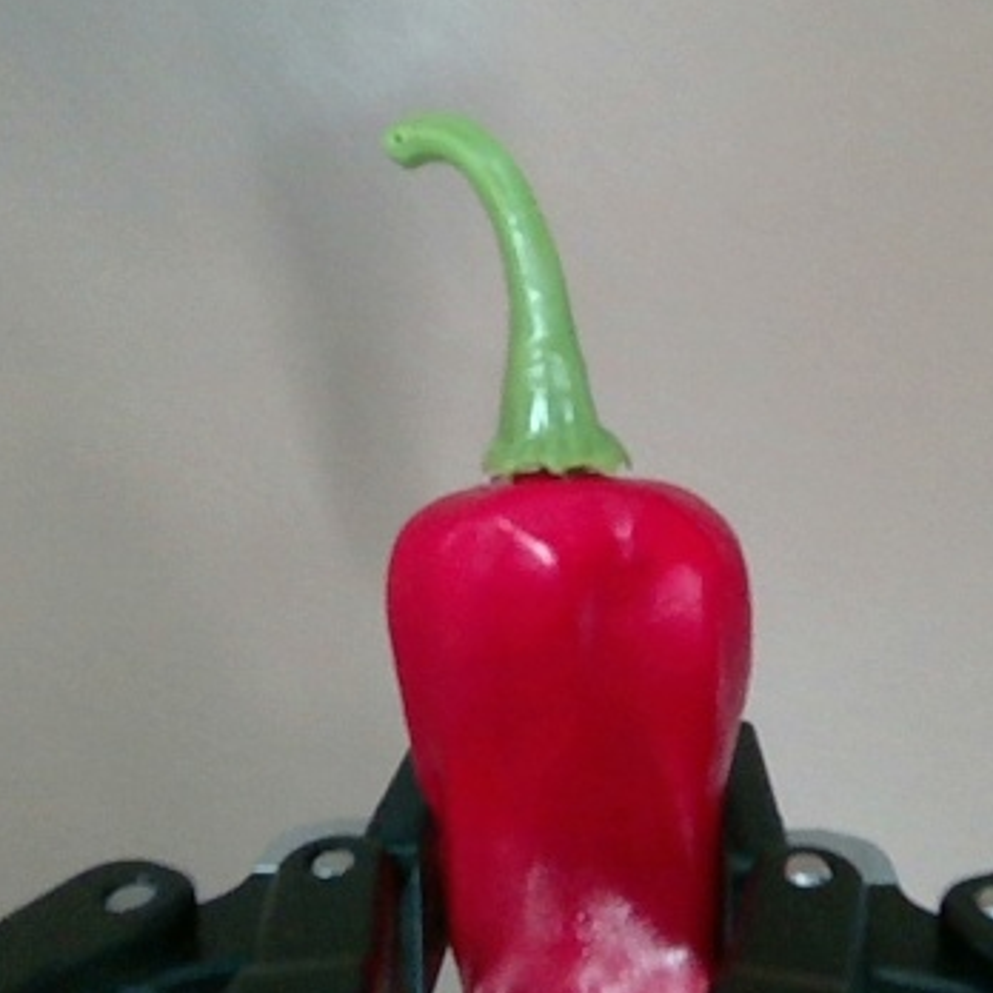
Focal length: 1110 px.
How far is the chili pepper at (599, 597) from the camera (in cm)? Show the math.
Physical span ≈ 4.1 cm
Opposite edges: (386, 597), (751, 597)
Span in pixels = 751 − 386 = 365 px
Depth = focal length × physical span ÷ span in pixels = 1110 × 4.1 ÷ 365 = 12.5 cm
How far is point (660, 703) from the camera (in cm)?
11.9
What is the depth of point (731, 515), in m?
0.35
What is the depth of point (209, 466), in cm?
31.5
